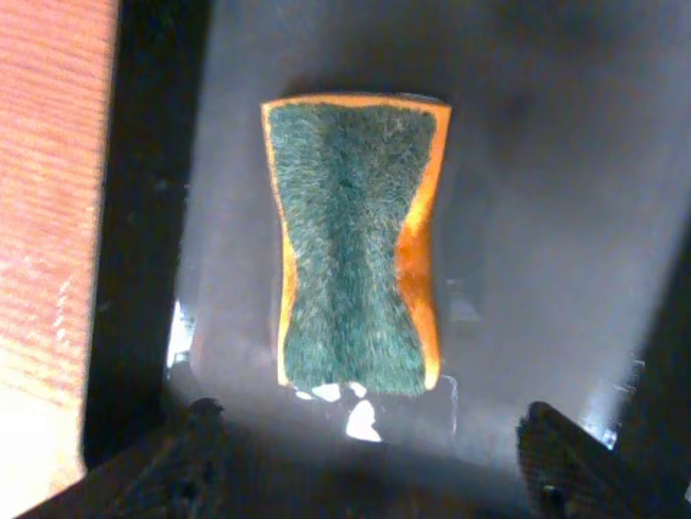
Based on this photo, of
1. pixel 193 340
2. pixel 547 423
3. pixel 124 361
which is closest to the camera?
pixel 547 423

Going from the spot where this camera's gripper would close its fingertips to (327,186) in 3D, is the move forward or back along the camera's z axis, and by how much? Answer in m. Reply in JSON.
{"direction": "forward", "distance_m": 0.040}

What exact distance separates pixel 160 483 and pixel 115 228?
9.1cm

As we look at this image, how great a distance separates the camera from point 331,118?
0.131 m

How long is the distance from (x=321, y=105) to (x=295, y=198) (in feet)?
0.088

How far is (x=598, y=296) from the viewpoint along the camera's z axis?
16.0cm

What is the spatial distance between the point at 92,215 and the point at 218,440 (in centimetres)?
11.9

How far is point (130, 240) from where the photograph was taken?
148 millimetres

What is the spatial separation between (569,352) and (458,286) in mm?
48

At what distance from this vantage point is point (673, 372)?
0.495 feet

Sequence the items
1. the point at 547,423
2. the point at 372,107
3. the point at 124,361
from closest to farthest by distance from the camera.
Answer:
1. the point at 547,423
2. the point at 372,107
3. the point at 124,361

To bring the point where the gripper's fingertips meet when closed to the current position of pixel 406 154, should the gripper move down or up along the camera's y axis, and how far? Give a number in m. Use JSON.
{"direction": "up", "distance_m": 0.063}

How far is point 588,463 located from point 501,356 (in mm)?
106

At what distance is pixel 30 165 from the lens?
0.582ft

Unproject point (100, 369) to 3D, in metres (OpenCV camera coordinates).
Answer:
(-0.077, 0.035, 0.150)

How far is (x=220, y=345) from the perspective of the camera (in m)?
0.182

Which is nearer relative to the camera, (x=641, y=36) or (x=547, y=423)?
(x=547, y=423)

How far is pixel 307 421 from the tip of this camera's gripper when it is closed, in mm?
97

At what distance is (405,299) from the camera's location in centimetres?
14.1

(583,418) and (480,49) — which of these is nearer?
(480,49)

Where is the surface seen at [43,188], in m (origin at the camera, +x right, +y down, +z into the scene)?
(-0.112, -0.026, 0.179)

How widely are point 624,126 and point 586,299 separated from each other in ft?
0.196

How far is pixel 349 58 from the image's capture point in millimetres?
154

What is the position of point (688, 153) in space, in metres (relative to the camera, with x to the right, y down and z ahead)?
(0.113, -0.035, 0.147)

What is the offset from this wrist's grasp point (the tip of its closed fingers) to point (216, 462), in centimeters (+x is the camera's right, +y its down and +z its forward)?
(-3.0, 0.6, -0.1)

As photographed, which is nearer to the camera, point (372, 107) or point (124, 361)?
point (372, 107)

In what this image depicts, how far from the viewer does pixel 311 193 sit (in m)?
0.135
